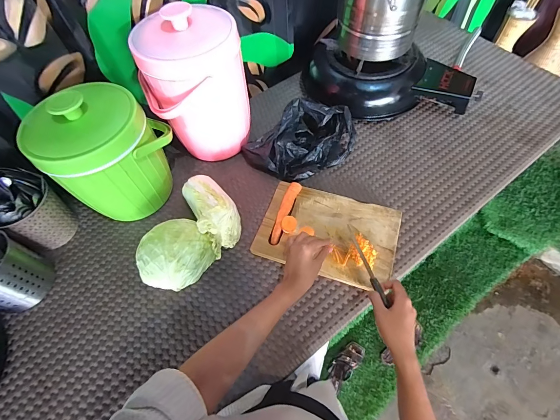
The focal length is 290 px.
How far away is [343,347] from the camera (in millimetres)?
1306

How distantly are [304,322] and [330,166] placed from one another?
0.401 meters

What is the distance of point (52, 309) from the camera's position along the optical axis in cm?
62.7

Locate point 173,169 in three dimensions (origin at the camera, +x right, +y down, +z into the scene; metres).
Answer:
(-0.292, -0.112, 0.810)

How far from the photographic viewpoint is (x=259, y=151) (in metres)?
0.759

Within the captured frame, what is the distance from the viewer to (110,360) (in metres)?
0.562

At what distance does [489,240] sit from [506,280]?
21.4 cm

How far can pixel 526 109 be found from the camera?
2.781 feet

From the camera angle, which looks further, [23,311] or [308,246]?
[23,311]

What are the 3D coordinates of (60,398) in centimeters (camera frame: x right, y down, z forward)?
(-39.6, 34.0, 53.1)

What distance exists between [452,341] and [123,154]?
4.848 ft

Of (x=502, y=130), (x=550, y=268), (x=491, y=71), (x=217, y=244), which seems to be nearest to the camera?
(x=217, y=244)

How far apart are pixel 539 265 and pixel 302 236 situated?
1.586m

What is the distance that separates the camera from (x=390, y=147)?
31.53 inches

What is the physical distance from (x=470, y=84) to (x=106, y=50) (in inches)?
36.14

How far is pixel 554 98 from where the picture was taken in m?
0.862

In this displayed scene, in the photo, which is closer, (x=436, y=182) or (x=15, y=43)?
(x=15, y=43)

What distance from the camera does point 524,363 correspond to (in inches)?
49.01

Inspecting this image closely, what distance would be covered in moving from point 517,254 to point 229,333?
168.3 centimetres

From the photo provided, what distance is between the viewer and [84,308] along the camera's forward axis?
625 millimetres

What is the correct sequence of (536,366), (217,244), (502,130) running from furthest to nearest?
(536,366), (502,130), (217,244)

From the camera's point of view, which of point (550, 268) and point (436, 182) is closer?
point (436, 182)

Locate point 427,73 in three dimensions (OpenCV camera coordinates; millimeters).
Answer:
(417, -385, 824)
